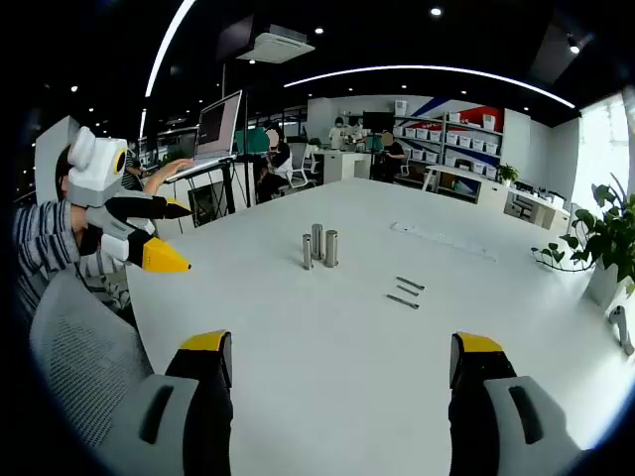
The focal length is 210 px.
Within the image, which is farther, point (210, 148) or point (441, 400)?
point (210, 148)

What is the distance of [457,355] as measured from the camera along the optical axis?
7.8cm

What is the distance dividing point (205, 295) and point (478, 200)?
3.005 metres

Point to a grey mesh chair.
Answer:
(69,366)

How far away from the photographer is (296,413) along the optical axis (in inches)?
5.90

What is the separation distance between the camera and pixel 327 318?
0.881 feet

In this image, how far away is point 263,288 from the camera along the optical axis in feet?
1.058

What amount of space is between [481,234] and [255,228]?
2.148 feet

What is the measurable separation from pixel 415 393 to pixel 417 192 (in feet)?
3.003

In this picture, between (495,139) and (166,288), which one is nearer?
(166,288)

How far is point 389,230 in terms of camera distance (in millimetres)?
525

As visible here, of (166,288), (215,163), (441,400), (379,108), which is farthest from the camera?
(379,108)

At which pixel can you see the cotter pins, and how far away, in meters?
(405, 292), 0.313 meters

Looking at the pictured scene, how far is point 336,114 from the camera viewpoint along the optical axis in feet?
16.293

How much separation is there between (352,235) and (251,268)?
245 millimetres

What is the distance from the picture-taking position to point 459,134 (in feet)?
11.906

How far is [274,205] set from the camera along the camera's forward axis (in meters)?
0.721

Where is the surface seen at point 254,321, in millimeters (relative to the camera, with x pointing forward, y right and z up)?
(258, -104, -107)

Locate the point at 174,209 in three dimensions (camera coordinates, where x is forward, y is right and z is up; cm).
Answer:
(23.7, -22.5, 4.8)
